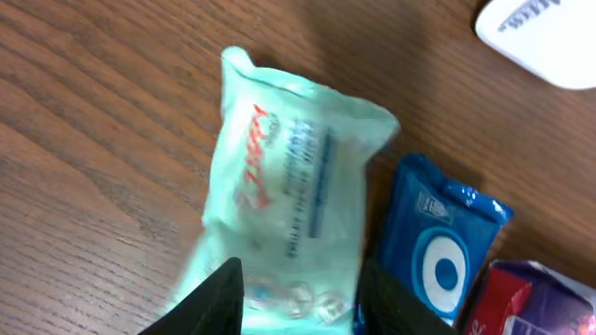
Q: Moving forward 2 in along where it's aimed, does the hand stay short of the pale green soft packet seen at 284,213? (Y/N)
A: N
